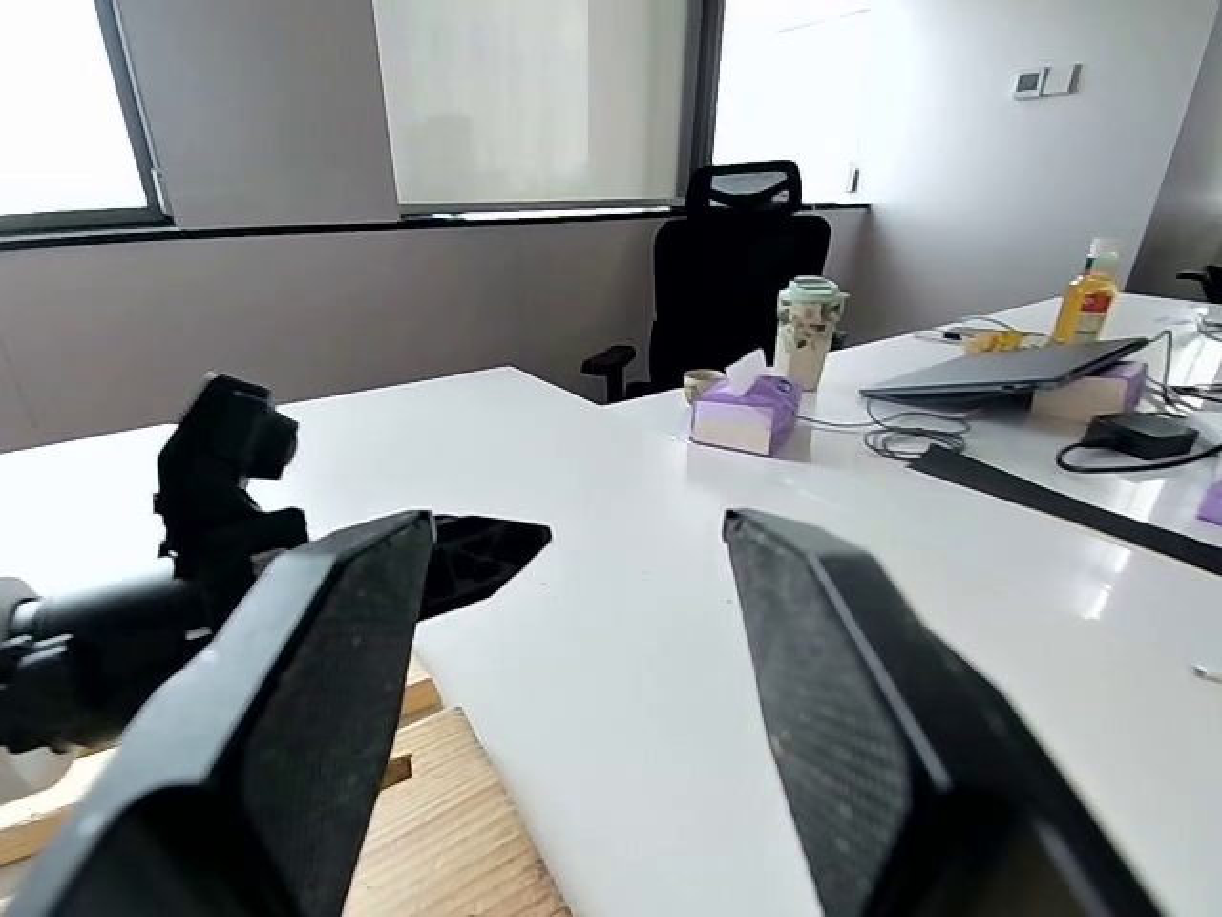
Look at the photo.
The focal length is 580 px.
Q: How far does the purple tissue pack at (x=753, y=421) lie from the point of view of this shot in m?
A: 0.655
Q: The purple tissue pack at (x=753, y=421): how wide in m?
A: 0.075
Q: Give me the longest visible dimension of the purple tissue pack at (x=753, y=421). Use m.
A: 0.117
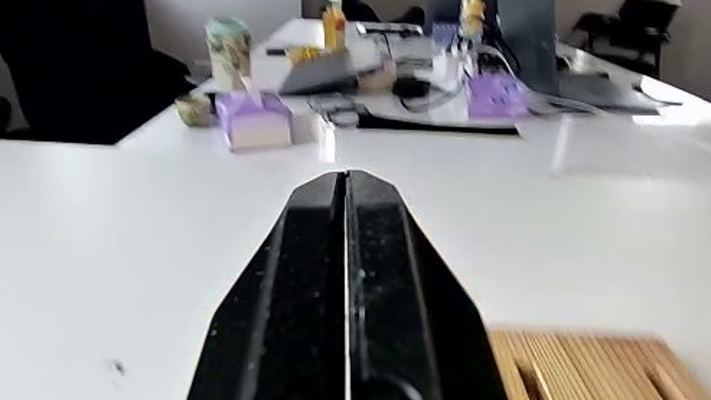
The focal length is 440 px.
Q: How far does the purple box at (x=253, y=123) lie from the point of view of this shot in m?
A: 0.650
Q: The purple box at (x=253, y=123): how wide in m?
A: 0.108
